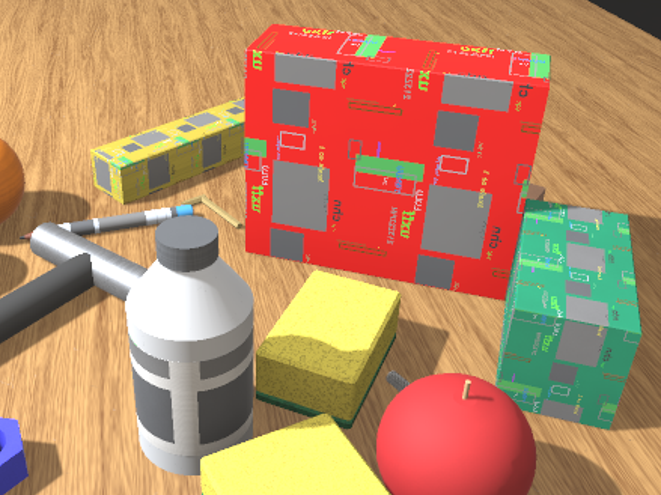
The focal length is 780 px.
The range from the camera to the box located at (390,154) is 52.4 cm.
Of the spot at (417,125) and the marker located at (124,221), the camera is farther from the marker located at (124,221).
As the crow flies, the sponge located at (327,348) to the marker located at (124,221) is 23.7 cm.
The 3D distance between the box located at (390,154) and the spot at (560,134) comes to 34.6 cm.
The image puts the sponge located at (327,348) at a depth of 45.1 cm.
